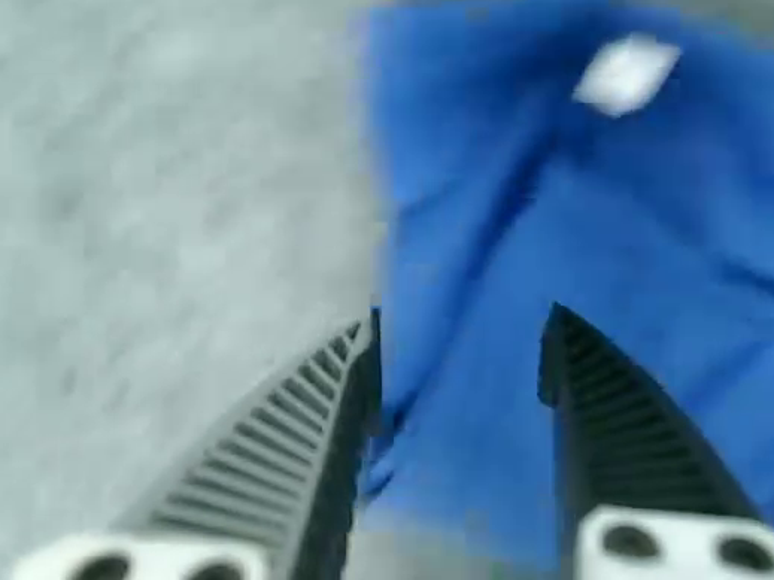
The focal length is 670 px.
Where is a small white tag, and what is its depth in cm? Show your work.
Location: (631, 66)
Opposite edges: (605, 112), (648, 37)
Apparent span = √((648 - 605)² + (112 - 37)²) = 86 px
Actual span ≈ 2.3 cm
Depth = focal length × actual span / apparent span = 670 × 2.3 / 86 = 17.9 cm
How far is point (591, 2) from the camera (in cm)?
18.2
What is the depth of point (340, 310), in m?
0.204
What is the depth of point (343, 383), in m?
0.107
